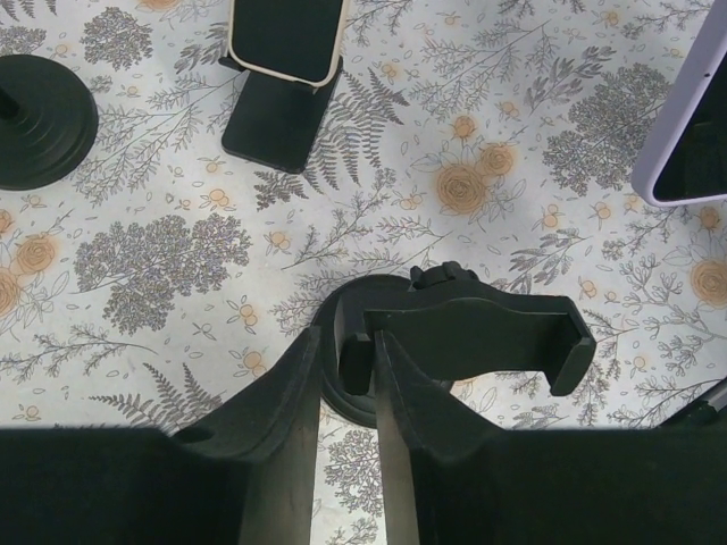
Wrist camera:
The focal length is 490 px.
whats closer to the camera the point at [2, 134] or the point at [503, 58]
point at [2, 134]
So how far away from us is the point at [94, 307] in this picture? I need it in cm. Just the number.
35.5
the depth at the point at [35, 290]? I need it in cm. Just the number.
35.5
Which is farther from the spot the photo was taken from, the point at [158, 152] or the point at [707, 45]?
point at [158, 152]
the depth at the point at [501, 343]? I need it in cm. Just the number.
15.6
